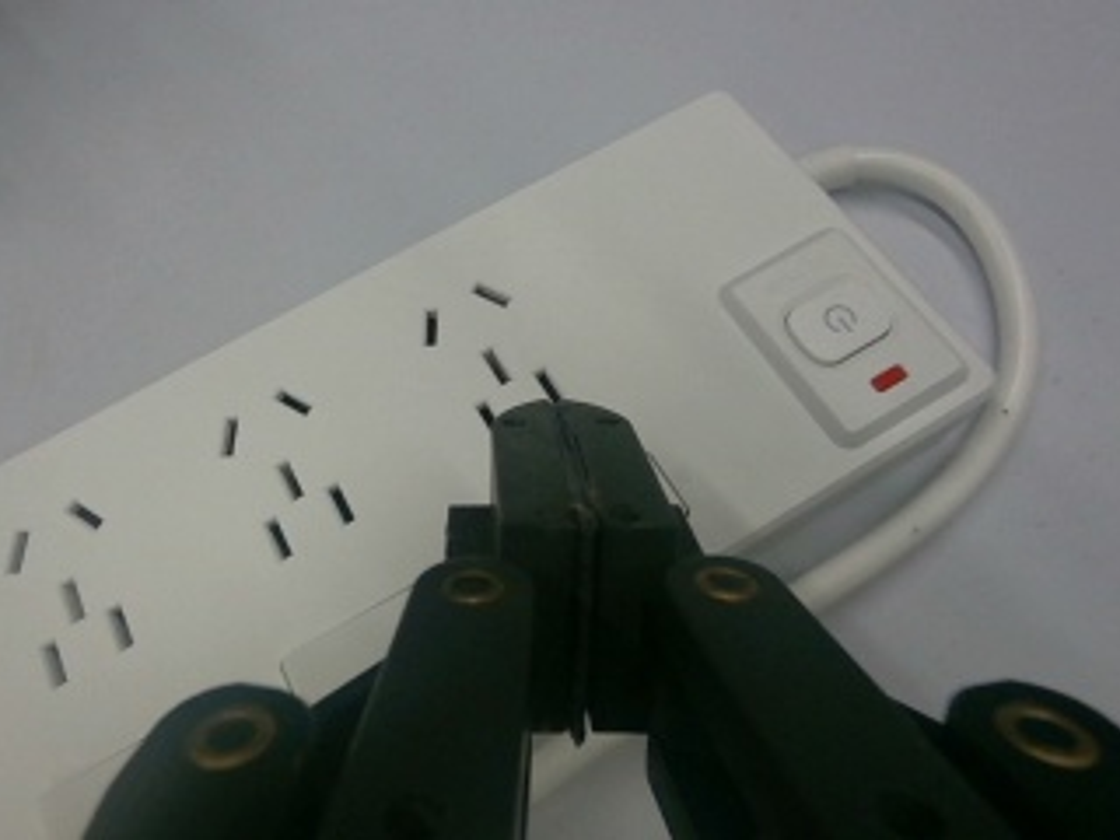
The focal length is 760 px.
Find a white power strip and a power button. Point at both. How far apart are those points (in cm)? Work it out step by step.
White power strip: at (176, 554), depth ≈ 13.9 cm
Power button: at (838, 323), depth ≈ 13.9 cm
Offset in the image plane ≈ 12.8 cm
Depth offset = 13.9 − 13.9 = 0.0 cm
Distance = √(offset in the image plane² + depth offset²) = √(12.8² + 0.0²) = 12.8 cm
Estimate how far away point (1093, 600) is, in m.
0.142
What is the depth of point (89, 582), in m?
0.138
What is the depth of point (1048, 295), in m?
0.166
